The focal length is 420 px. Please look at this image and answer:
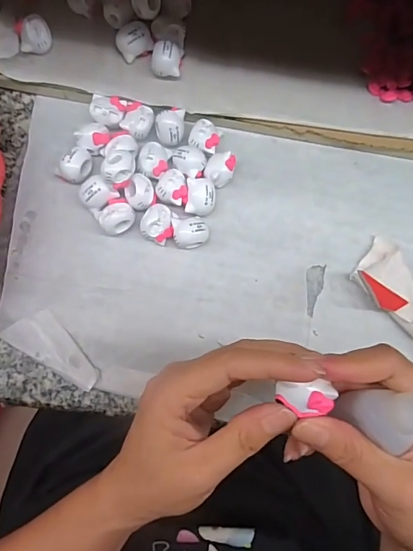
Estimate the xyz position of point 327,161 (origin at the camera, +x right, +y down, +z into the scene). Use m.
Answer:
(0.095, -0.089, 0.329)

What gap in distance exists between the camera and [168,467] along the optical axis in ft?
0.650

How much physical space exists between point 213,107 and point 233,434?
0.768 ft

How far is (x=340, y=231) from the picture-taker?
0.322m

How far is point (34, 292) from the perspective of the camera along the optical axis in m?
0.291

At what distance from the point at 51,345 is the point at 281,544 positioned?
20.0 cm

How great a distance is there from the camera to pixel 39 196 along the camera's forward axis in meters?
0.305

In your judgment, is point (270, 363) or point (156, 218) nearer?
point (270, 363)

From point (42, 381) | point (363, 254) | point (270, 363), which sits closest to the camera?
point (270, 363)

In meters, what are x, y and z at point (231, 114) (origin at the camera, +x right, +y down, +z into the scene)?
(0.019, -0.122, 0.317)

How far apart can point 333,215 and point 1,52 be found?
0.887ft

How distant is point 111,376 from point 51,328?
0.052 meters

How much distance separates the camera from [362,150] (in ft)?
1.071

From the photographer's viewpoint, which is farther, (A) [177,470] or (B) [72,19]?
(B) [72,19]

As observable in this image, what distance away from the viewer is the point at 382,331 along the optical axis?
1.009ft

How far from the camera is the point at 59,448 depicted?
1.236ft

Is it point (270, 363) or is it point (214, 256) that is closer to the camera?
point (270, 363)

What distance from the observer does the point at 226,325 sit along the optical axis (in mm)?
299

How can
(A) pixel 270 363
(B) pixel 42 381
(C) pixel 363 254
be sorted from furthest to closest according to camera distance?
(C) pixel 363 254 > (B) pixel 42 381 > (A) pixel 270 363

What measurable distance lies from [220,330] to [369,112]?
0.204 m

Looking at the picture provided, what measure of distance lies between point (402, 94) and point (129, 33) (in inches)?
8.42

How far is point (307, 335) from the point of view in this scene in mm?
301

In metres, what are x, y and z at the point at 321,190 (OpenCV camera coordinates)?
(0.089, -0.066, 0.325)
